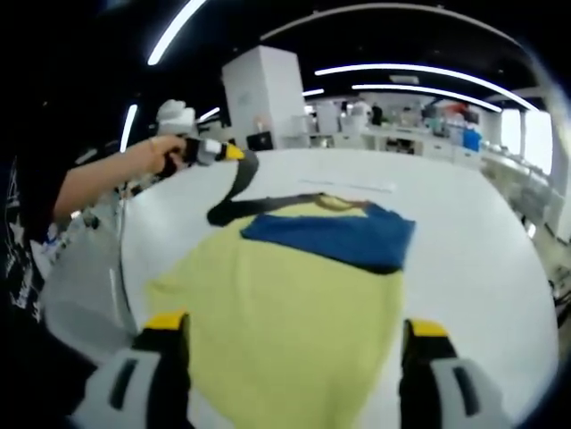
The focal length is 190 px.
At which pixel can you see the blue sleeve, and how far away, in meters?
(335, 238), 0.292 meters

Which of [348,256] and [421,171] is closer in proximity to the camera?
[348,256]

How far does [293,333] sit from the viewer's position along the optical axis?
17.3cm

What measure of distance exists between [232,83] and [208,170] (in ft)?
9.309

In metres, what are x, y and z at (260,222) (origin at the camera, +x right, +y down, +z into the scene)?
(-0.066, -0.018, 0.374)

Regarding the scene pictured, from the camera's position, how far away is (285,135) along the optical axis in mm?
2923

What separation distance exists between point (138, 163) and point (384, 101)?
6702 mm

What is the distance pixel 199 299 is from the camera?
0.228 metres

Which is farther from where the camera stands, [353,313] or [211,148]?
[211,148]

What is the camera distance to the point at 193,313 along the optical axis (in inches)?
8.16

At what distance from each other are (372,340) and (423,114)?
6.469m

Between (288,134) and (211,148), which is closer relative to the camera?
(211,148)

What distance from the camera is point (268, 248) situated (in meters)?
0.303

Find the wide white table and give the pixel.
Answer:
(474, 242)

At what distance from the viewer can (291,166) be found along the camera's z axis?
2.521 feet

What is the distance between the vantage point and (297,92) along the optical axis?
3000 mm

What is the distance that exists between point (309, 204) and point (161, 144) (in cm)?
32.7

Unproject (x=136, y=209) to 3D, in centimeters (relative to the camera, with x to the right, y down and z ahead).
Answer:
(-91.2, -12.4, 80.5)

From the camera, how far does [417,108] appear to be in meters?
3.948
